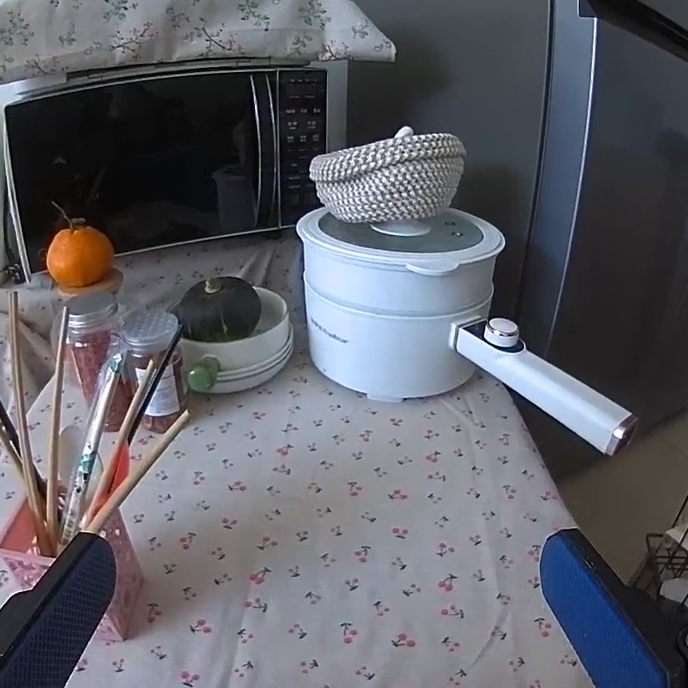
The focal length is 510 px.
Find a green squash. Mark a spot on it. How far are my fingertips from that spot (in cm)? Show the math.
Where the fingertips would meet: pixel (335, 530), depth ≈ 12.9 cm
Green squash: pixel (218, 310), depth ≈ 56.8 cm
Ahead = object depth - fingertip depth = 56.8 - 12.9 = 43.9 cm
Right of the fingertips ≈ -12.9 cm
Down from the fingertips ≈ -12.7 cm
Total distance = sqrt(ahead^2 + right^2 + down^2) = sqrt(43.9^2 + (-12.9)^2 + (-12.7)^2) = 47.5 cm
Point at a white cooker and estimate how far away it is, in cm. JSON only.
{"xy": [398, 298], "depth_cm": 50.0}
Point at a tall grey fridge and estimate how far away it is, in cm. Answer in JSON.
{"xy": [582, 2], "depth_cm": 40.8}
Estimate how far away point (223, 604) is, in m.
0.367
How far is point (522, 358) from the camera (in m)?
0.470
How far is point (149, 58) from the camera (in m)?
0.512
